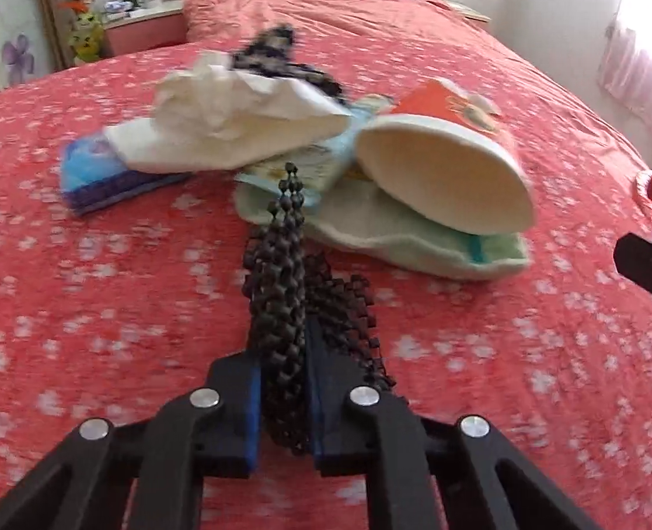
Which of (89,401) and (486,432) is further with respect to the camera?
(89,401)

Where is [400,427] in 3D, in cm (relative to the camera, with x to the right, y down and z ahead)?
(1.6, 3.5, 7.0)

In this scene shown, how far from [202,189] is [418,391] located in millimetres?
144

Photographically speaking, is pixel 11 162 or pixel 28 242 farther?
pixel 11 162

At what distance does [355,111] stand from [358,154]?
4.0cm

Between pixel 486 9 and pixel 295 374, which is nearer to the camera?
pixel 295 374

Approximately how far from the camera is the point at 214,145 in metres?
0.153

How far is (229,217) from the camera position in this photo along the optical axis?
0.561 feet

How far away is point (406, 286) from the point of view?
0.518ft

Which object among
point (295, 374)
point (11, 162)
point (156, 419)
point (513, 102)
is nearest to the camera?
point (156, 419)

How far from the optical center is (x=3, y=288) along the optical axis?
0.126m

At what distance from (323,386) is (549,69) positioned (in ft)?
10.016

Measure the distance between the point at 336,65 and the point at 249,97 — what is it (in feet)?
0.658

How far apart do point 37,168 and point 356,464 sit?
256mm

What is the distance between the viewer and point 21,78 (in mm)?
1008

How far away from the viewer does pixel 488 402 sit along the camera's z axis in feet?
0.419

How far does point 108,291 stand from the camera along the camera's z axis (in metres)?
0.137

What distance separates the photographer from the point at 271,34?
0.589 ft

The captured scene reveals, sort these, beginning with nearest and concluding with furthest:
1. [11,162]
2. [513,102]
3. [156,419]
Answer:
[156,419] < [11,162] < [513,102]

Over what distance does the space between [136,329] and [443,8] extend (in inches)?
86.52

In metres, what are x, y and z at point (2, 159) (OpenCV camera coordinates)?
(-0.248, -0.079, 0.184)

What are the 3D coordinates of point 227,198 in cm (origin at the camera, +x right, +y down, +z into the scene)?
(-5.1, -3.4, 17.8)

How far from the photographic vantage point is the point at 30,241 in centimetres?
14.5
